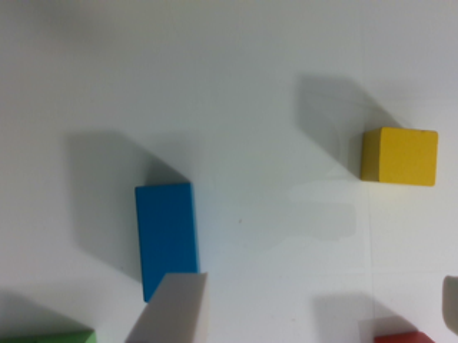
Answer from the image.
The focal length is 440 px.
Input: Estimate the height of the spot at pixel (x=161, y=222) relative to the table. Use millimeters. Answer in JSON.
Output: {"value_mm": 27}
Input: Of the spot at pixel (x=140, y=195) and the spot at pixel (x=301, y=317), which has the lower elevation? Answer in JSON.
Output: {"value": "spot at pixel (x=301, y=317)"}
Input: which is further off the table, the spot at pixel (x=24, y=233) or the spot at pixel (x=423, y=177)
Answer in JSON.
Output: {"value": "spot at pixel (x=423, y=177)"}
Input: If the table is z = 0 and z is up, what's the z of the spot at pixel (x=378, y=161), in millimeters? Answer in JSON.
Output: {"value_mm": 26}
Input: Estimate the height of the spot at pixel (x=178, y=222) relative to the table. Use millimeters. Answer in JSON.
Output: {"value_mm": 27}
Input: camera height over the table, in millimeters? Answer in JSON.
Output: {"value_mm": 251}
